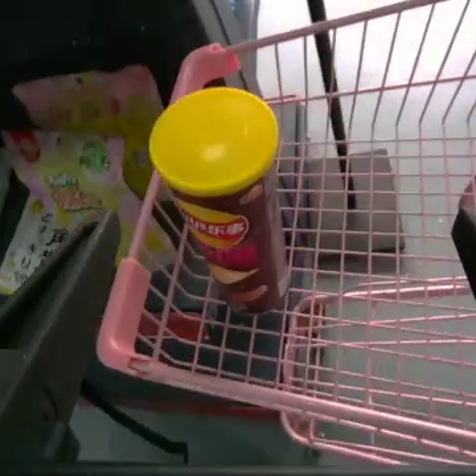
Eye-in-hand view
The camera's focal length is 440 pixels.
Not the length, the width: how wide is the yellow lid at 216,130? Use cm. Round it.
7 cm
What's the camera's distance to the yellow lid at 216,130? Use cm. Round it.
25 cm
